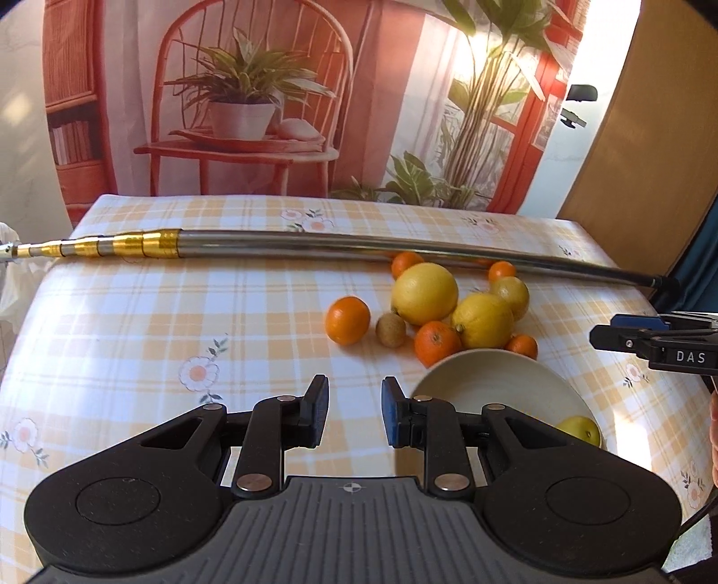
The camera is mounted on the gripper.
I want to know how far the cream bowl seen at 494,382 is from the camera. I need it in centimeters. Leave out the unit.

26.6

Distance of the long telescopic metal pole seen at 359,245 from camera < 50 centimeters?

Yes

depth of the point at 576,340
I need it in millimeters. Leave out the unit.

338

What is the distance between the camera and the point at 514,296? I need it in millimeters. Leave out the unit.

310

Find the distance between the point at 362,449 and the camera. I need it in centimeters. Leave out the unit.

21.9

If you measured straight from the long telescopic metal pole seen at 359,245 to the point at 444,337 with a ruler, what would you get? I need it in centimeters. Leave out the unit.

13.6

